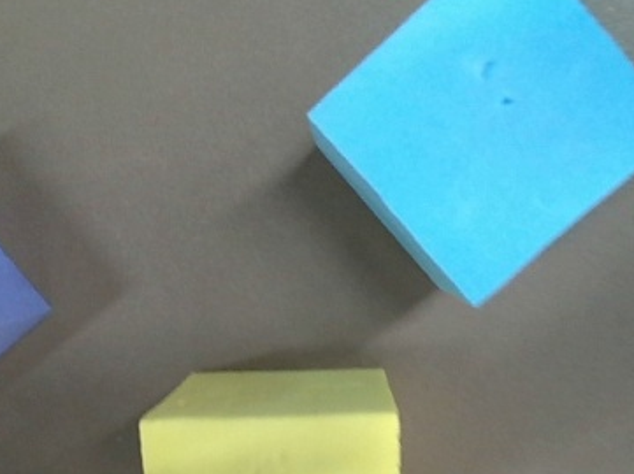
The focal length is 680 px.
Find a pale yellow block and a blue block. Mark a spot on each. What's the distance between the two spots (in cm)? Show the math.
Pale yellow block: at (273, 466), depth ~ 16.1 cm
Blue block: at (490, 123), depth ~ 15.0 cm
Gap in the image plane ~ 9.2 cm
Depth gap = 16.1 - 15.0 = 1.1 cm
Straight-line distance = sqrt(gap in the image plane**2 + depth gap**2) = sqrt(9.2**2 + 1.1**2) = 9.3 cm
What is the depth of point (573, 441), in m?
0.220
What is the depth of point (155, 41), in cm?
20.5
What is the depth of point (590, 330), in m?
0.214
